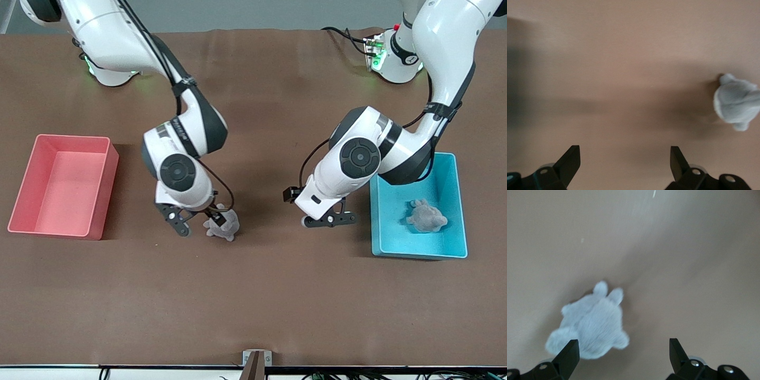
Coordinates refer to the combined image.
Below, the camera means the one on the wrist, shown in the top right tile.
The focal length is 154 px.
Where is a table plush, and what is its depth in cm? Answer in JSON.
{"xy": [736, 102], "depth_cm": 26.6}
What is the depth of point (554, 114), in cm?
30.1
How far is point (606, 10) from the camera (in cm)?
26.2
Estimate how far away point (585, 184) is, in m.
0.35
